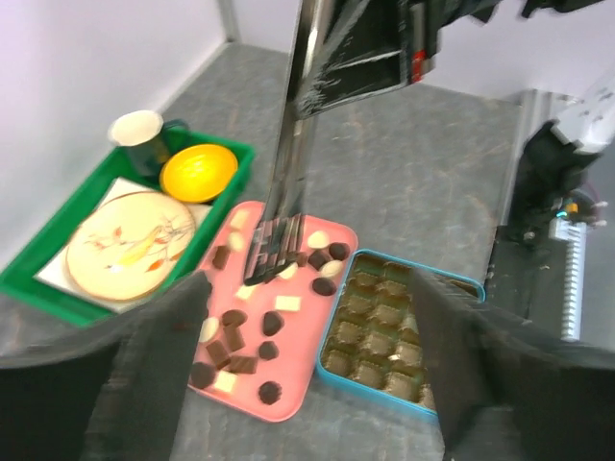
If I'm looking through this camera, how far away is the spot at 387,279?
~21.8 in
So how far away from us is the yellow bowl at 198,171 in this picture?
~26.0 in
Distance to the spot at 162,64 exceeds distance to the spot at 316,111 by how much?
~21.7 in
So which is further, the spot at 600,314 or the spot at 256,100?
The spot at 256,100
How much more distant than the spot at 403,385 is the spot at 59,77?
~5.0 in
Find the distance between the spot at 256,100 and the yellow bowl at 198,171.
~9.9 in
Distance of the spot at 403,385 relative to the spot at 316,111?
~14.9 in
